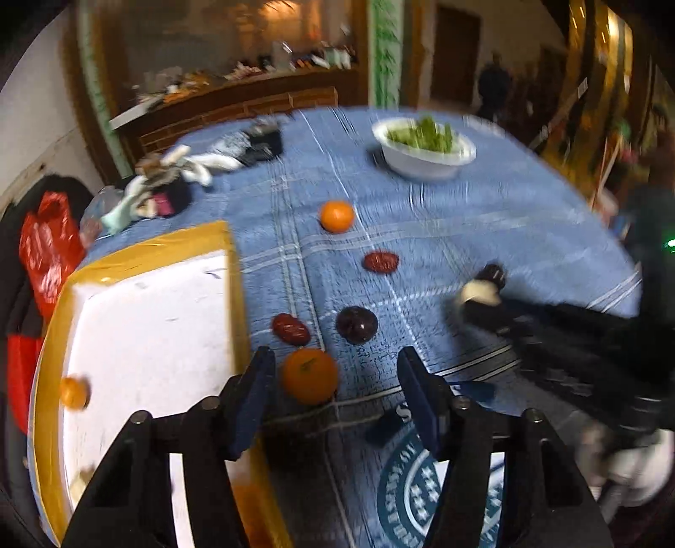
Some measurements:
Q1. Give your best guess for how wide the orange @ (310, 375) is. Report lengths in centimetres. Digits only.
A1. 3.7

Q2. Quick one: depth of the yellow-rimmed white tray in centimetres? Digits only.
A2. 19.7

Q3. Which is the far one, the orange @ (310, 375) or the red date @ (287, 326)?
A3. red date

